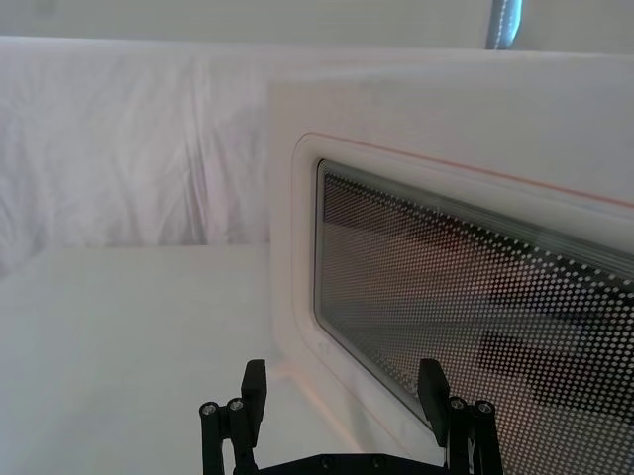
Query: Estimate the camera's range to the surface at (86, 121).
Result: 59.2 cm
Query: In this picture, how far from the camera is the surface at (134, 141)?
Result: 61.1 cm
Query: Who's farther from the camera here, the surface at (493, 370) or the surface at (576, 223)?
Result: the surface at (493, 370)
